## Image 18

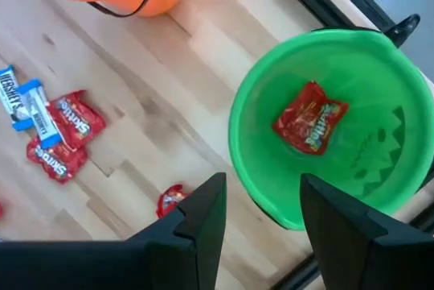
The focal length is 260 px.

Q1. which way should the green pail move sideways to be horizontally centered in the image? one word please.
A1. left

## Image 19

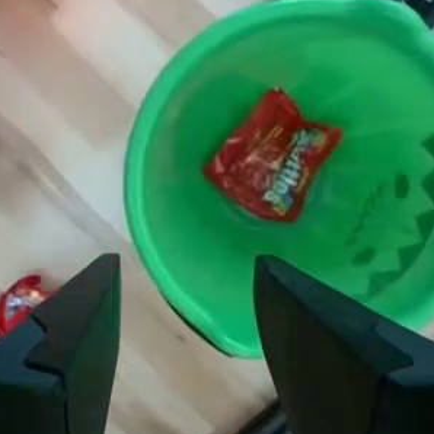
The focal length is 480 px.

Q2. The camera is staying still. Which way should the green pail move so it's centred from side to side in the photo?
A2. left

